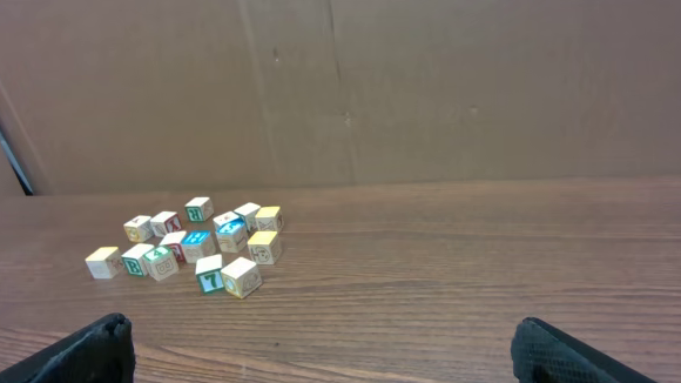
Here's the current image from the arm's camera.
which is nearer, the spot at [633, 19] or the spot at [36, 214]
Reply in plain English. That's the spot at [633, 19].
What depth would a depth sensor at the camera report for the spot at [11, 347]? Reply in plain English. It's 39.5cm away.
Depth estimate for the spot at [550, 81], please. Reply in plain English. Somewhere near 51.8cm.
